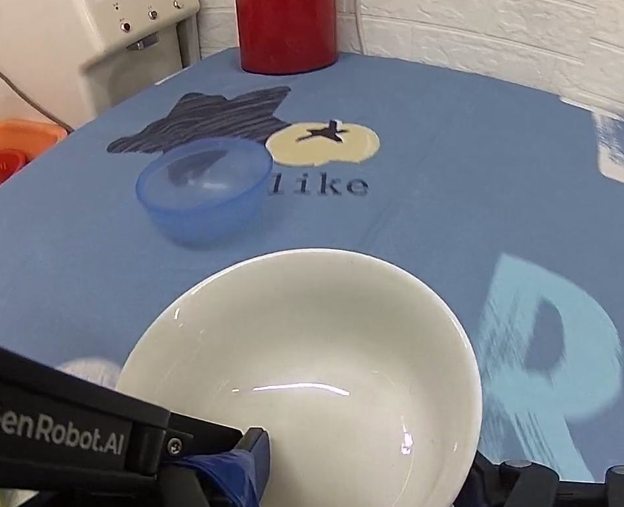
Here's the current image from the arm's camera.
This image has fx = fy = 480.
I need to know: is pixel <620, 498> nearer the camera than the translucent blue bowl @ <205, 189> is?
Yes
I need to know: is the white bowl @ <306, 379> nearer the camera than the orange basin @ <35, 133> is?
Yes
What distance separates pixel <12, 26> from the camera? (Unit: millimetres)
It's roughly 634mm from the lens.
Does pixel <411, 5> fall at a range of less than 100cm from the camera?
Yes
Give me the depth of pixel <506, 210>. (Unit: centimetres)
Around 37cm.
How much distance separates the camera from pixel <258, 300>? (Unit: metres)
0.16m.
